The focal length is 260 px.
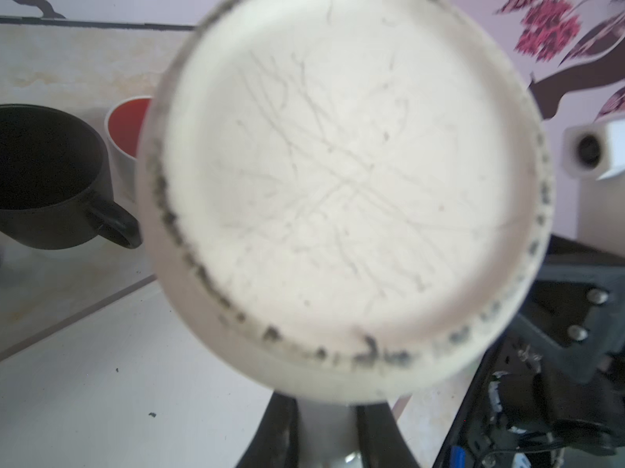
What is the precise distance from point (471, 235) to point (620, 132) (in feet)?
0.545

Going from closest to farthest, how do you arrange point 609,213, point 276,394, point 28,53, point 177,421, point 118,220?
1. point 276,394
2. point 609,213
3. point 118,220
4. point 177,421
5. point 28,53

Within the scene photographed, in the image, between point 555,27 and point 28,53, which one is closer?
point 28,53

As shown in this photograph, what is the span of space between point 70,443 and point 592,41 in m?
0.779

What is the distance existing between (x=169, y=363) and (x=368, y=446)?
249mm

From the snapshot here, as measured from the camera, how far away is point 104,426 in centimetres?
22.3

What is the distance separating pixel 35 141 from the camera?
0.217 metres

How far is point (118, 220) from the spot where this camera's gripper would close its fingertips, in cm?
20.1

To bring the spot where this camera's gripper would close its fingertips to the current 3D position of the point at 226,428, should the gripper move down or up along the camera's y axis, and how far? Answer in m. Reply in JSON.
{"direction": "down", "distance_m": 0.120}

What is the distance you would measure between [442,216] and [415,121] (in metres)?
0.019

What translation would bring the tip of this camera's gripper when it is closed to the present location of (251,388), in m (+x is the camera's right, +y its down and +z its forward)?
(-0.064, 0.097, 0.175)

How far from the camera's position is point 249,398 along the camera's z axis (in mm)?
268

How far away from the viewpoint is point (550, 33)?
0.408 m

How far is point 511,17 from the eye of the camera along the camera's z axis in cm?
43.4

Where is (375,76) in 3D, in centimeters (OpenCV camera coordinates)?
(1.3, -3.1, 5.4)

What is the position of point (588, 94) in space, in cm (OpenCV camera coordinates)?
(46.3, -21.9, 40.7)

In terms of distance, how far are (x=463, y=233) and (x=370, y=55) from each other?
0.132 ft

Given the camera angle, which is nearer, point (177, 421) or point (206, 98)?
point (206, 98)

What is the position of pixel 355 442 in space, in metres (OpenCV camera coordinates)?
(0.011, 0.051, 0.070)

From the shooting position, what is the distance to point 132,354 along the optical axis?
0.247m

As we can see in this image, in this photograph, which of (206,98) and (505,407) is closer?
(206,98)

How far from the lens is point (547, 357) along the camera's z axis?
0.489 ft

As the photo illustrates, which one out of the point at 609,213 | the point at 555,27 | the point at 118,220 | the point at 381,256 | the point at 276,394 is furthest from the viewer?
the point at 555,27

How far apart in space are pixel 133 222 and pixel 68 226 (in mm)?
44

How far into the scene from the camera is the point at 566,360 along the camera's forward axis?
144 mm

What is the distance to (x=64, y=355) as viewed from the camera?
0.231 meters

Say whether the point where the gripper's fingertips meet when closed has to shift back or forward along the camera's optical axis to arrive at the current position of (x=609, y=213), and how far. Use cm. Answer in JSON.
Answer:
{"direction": "forward", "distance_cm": 5.3}
